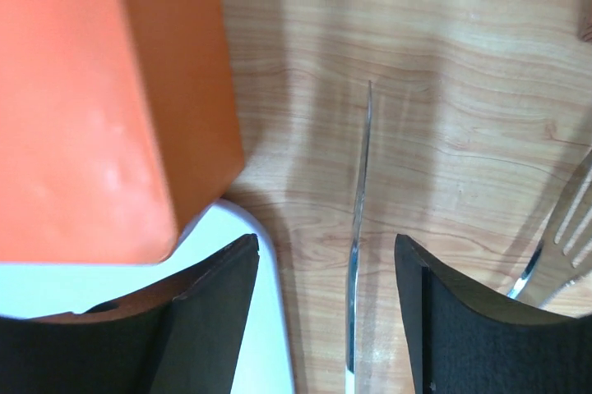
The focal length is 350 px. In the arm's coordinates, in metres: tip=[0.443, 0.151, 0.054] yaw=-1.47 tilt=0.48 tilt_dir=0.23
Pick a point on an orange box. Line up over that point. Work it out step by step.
Orange box: pixel (118, 153)
Spot straight below the gripper: (331, 213)
Error right in the image ≈ -0.050 m
Error up in the image ≈ 0.049 m
Image right, in the arm's axes = (cos(yaw), sin(yaw)) = (cos(-1.47), sin(-1.47)) = (0.101, -0.995)
Image up, in the arm's axes = (-sin(yaw), cos(yaw)) = (0.995, 0.101)
Move = error right × image right + error up × image up = -0.050 × (0.101, -0.995) + 0.049 × (0.995, 0.101) = (0.044, 0.055) m
Target = tip + move = (0.443, 0.151) + (0.044, 0.055) = (0.487, 0.206) m
Distance to move = √(0.044² + 0.055²) = 0.070 m
Already lined up (within 0.02 m)? 0.070 ≥ 0.02, so no
